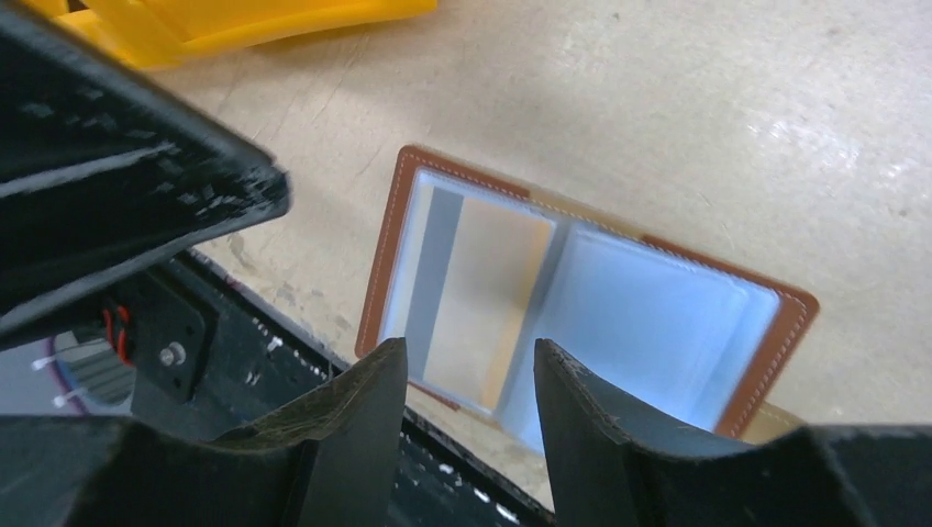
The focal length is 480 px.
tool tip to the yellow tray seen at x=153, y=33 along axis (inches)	4.1
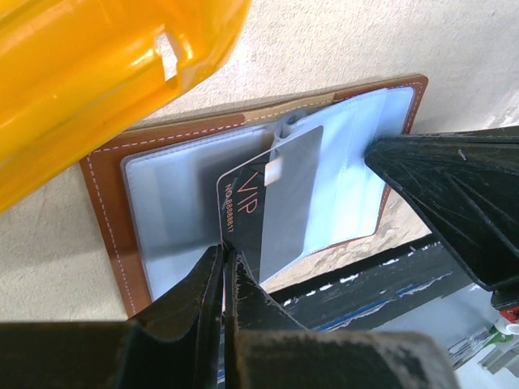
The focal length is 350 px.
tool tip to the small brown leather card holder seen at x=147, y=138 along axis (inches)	0.5
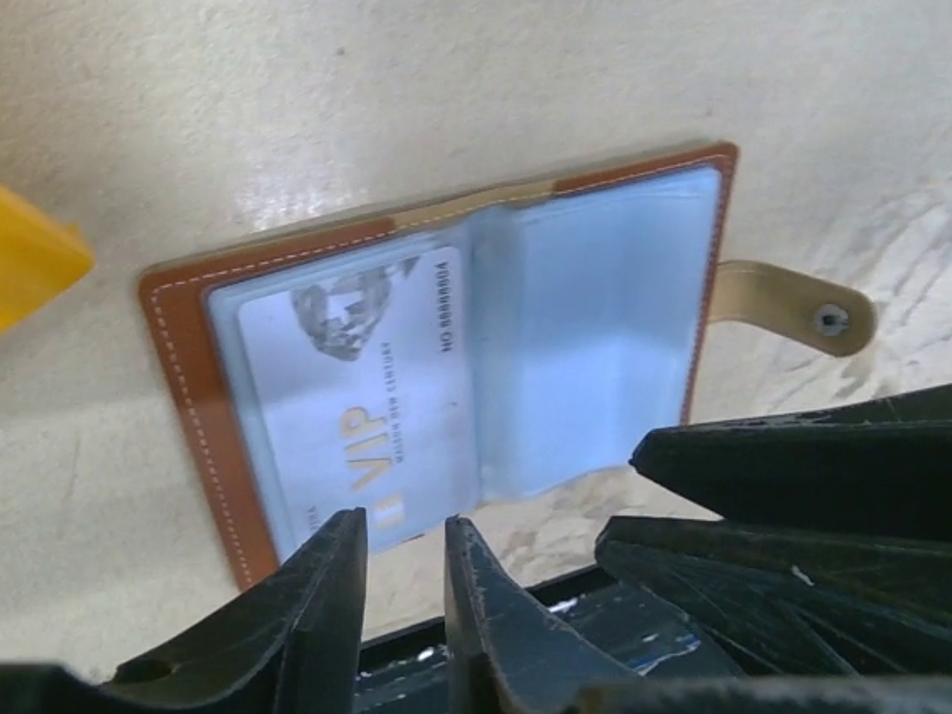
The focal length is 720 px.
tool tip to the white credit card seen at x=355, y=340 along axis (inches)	1.8
